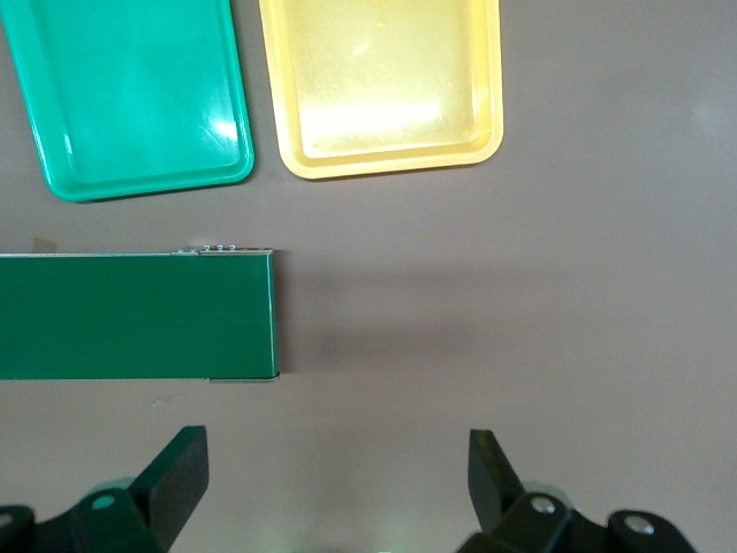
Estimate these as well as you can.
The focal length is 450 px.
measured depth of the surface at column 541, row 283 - 23 in.
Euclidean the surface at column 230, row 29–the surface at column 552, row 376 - 23 in.
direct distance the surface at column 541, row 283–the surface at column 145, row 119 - 21 in.
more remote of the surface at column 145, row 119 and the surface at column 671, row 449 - The surface at column 671, row 449.
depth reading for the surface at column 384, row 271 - 23 in.
